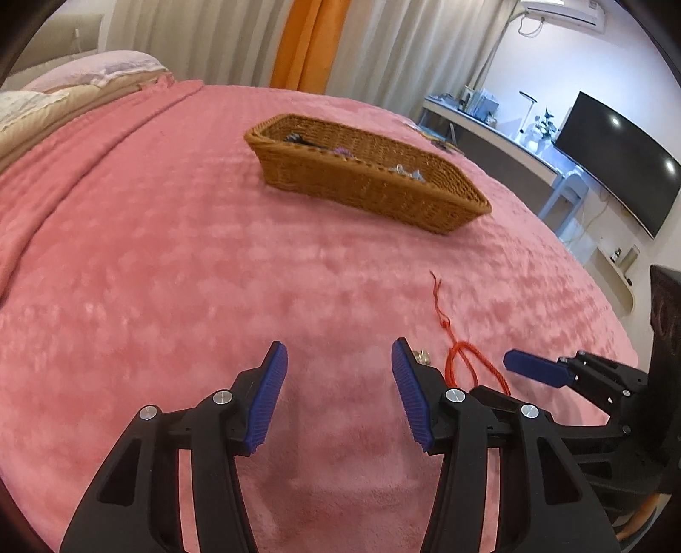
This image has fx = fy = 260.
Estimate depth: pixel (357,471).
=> Depth: 0.106 metres.
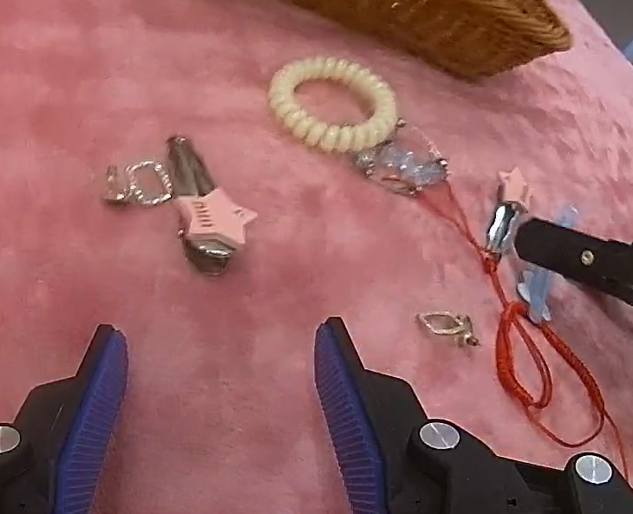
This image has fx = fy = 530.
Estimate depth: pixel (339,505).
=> Depth: 0.129 metres.
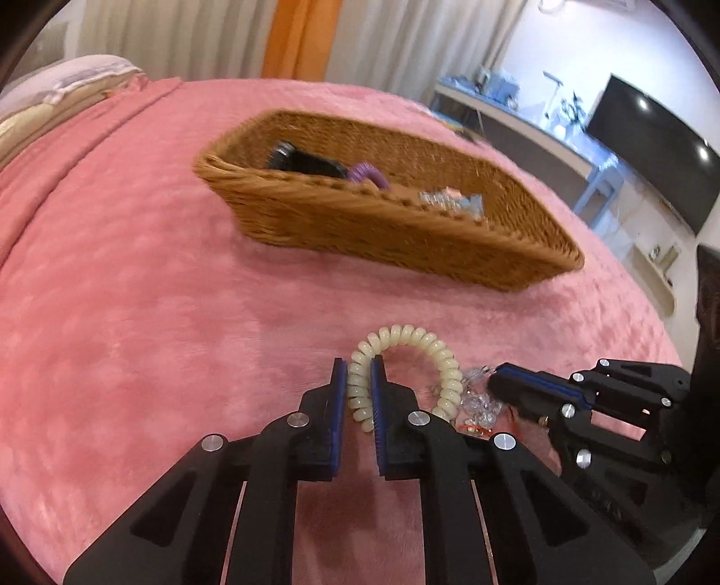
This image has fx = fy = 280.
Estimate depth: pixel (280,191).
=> Depth: 0.120 metres.
